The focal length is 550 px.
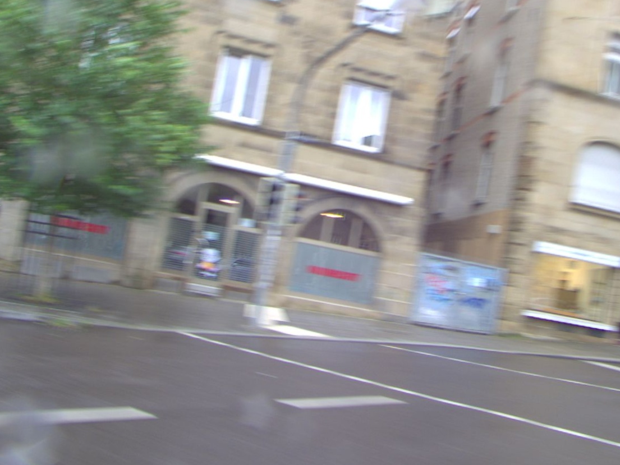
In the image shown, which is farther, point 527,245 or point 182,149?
point 527,245

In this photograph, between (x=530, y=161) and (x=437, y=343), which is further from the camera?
(x=530, y=161)

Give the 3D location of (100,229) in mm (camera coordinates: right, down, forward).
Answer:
(-5646, -67, 15489)

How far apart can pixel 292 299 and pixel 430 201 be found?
11.9 m

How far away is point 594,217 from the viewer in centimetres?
1671

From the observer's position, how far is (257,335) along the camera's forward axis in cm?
1104

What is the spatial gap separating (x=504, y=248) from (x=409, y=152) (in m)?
4.14

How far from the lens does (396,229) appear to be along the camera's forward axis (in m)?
16.0

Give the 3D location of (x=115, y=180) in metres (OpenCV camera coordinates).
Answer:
(-3.40, -0.86, 10.09)

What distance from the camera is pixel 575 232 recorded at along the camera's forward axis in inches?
654

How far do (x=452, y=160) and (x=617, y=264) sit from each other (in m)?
8.54

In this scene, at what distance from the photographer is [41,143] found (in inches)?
345

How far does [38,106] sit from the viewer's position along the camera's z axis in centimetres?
1001

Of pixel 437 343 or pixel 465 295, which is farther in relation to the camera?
pixel 465 295

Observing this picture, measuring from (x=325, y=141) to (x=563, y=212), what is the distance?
7584mm

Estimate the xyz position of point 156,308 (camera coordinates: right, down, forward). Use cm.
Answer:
(-337, 164, 1243)

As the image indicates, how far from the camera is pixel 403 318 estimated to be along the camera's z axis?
15946 mm

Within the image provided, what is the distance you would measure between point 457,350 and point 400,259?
4.38 metres

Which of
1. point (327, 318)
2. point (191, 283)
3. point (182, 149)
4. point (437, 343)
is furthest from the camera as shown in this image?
point (191, 283)

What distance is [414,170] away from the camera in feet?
53.1

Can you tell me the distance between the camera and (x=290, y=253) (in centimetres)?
1573

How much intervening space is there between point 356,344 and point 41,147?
6.52 metres

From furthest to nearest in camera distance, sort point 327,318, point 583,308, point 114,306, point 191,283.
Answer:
point 583,308 > point 191,283 > point 327,318 > point 114,306
